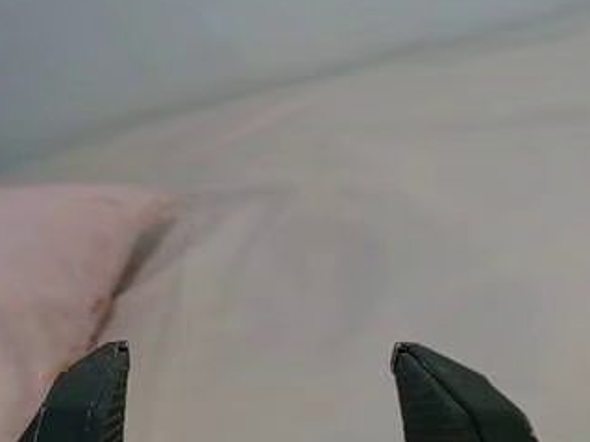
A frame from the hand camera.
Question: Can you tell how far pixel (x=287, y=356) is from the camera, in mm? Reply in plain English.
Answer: Pixel (x=287, y=356) has a depth from the camera of 481 millimetres.

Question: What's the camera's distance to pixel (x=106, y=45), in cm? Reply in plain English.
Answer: The depth of pixel (x=106, y=45) is 82.9 centimetres.

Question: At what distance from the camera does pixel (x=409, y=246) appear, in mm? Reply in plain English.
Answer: Looking through the camera, pixel (x=409, y=246) is about 533 millimetres away.

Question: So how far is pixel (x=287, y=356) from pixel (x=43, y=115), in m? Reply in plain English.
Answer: Straight-line distance, pixel (x=287, y=356) to pixel (x=43, y=115): 0.534 metres.

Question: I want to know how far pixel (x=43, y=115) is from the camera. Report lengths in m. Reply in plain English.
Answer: From the lens, pixel (x=43, y=115) is about 0.872 metres away.

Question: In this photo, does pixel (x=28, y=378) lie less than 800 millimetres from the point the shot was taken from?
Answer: yes

